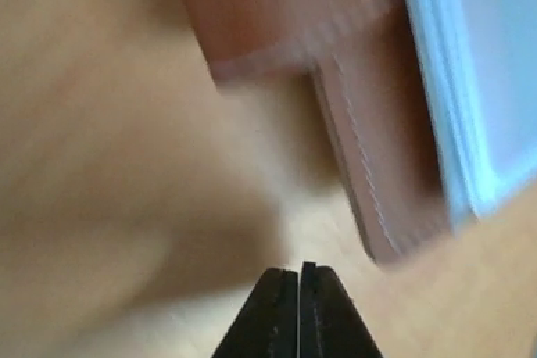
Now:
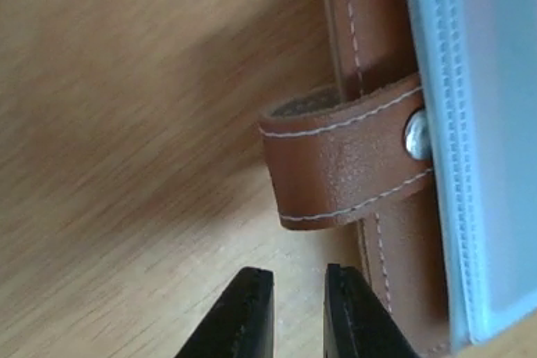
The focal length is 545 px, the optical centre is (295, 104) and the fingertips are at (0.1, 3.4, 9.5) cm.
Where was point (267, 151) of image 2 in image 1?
out of view
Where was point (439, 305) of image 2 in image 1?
[429, 175]
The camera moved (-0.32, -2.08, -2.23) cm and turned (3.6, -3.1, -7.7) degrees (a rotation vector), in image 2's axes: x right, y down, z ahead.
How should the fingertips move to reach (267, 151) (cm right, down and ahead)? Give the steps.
In image 1: out of view, so can't triangulate
Estimated depth ≈ 9.2 cm
Right of the camera = (x − centre x) × depth / focal length = (267 − 295) × 9.2 / 545 = -0.5 cm
Down from the camera = (y − centre y) × depth / focal length = (151 − 104) × 9.2 / 545 = 0.8 cm
From the fingertips = (right, down, depth) − fingertips = (-0.5, 0.8, 9.2) − (0.1, 3.4, 9.5) = (-0.6, -2.6, -0.3) cm
Between the fingers? no
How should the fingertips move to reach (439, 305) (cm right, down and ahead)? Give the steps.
In image 1: (429, 175)
Lens distortion: small
Without the rotation = (429, 175) rotated by (-3.6, 3.1, 7.7) degrees = (449, 231)
Shift in y = 231 − 305 = -74 px
Pixels from centre = 231 − 104 = 127 px
Depth = (focal length × move down − pixels from centre × move ahead) / shift = (545 × (-2.08) − 127 × (-2.23)) / (-74) = (-1133.6 − (-283.21)) / (-74) = -850.39 / (-74) = 11.5 cm
Right of the camera = (x − centre x) × depth / focal length = (439 − 295) × 11.5 / 545 = 3.0 cm
Down from the camera = (y − centre y) × depth / focal length = (305 − 104) × 11.5 / 545 = 4.2 cm
From the fingertips = (right, down, depth) − fingertips = (3.0, 4.2, 11.5) − (0.1, 3.4, 9.5) = (2.9, 0.8, 2.0) cm
Between the fingers? maybe
